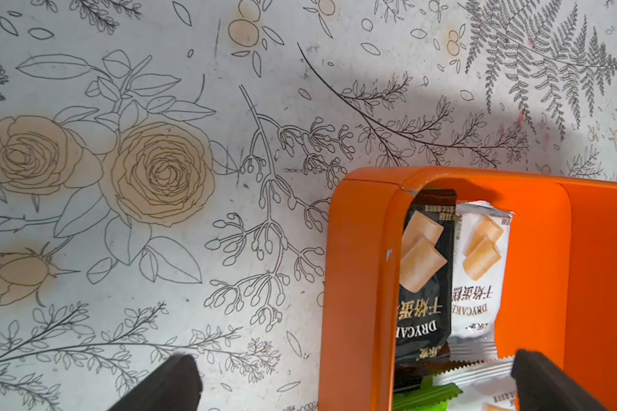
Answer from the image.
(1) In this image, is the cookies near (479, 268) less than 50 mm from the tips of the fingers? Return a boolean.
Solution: False
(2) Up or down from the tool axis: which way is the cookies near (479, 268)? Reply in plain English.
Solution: For pointing at the cookies near (479, 268), the required vertical shift in the end effector's frame is down.
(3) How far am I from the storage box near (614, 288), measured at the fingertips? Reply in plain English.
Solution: The distance separating the storage box near (614, 288) from the fingertips is 209 mm.
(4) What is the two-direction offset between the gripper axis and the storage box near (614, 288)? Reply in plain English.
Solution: The alignment correction needed for the storage box near (614, 288) in the tool frame is 170 mm to the right and 71 mm down.
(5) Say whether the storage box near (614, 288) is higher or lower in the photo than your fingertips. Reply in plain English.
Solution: In the photo, the storage box near (614, 288) appears higher than the fingertips.
